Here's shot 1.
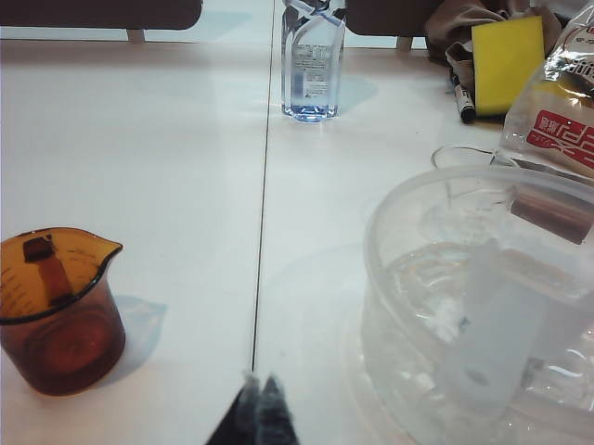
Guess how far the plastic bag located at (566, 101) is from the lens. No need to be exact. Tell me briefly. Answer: Estimated at 33cm.
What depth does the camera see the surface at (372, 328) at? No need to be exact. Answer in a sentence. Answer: The surface at (372, 328) sits about 24cm away.
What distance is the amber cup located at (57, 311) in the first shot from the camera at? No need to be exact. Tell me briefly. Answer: Estimated at 17cm.
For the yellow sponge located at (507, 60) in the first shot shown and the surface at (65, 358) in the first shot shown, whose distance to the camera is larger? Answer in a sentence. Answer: I think the yellow sponge located at (507, 60) in the first shot shown.
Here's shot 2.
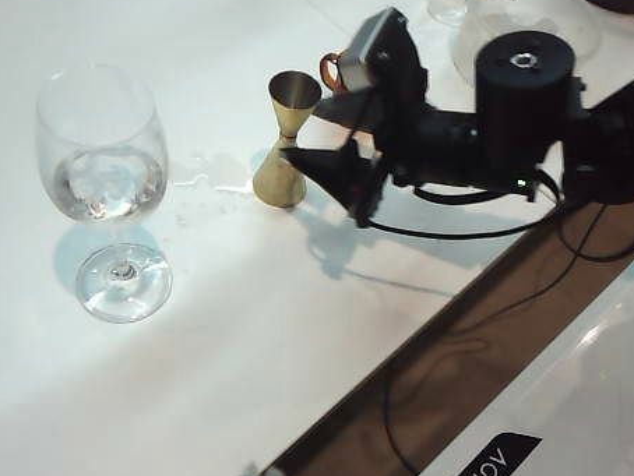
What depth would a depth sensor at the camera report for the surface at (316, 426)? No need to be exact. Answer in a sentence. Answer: The surface at (316, 426) sits about 49cm away.
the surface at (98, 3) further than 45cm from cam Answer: yes
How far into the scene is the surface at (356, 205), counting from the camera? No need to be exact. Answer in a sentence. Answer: The camera is 48cm from the surface at (356, 205).
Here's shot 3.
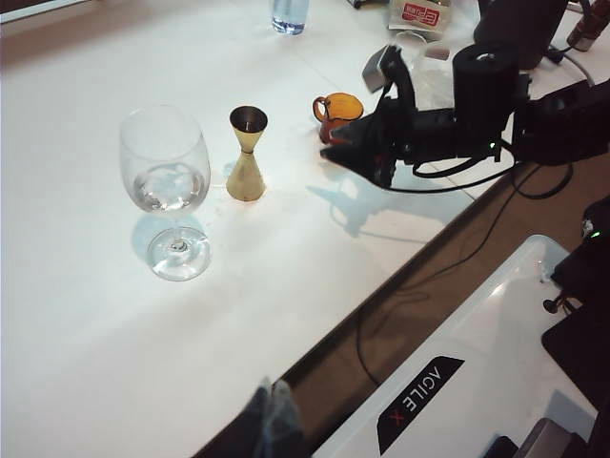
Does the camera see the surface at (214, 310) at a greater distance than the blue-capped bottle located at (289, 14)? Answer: no
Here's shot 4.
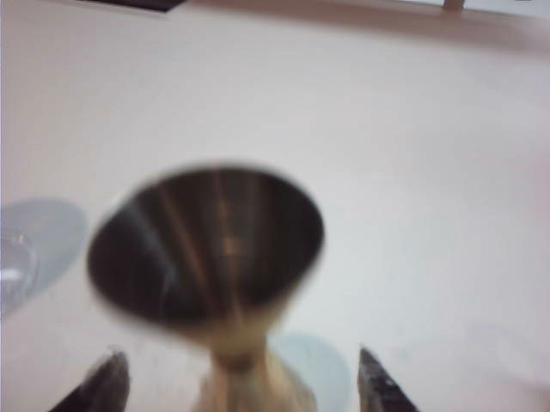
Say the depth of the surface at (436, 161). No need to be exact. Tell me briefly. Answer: Somewhere near 28cm.
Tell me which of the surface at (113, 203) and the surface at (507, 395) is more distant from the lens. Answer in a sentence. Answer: The surface at (113, 203) is further away.
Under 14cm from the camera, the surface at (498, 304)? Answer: no
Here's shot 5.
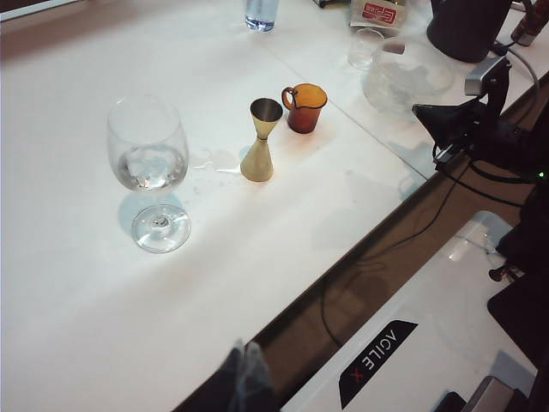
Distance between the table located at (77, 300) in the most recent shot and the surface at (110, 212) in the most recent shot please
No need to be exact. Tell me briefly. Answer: Roughly 12cm.
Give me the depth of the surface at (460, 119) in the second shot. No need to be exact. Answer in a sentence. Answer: It's about 48cm away.
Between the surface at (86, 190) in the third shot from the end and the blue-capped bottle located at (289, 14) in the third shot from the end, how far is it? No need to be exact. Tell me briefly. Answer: Straight line: 47cm.
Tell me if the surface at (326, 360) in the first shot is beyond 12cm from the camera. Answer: yes
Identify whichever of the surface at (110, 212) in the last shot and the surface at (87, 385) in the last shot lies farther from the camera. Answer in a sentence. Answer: The surface at (110, 212) in the last shot, it's more distant.
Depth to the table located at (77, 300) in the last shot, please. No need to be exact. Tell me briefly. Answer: Somewhere near 46cm.
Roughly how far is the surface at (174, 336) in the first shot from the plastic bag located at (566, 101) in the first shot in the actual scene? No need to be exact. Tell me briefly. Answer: Best guess: 33cm.
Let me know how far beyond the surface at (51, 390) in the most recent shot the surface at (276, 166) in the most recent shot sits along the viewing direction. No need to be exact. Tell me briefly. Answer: 21cm farther.
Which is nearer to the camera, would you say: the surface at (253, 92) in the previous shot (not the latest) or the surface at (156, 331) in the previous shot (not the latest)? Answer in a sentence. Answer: That's the surface at (156, 331) in the previous shot (not the latest).
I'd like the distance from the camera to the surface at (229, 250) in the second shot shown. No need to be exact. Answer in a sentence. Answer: The camera is 56cm from the surface at (229, 250) in the second shot shown.
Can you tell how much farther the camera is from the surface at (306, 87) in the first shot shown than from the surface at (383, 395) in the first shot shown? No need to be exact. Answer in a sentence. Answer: It's 22cm deeper.
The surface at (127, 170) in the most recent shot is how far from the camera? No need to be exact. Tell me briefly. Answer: 37cm or so.
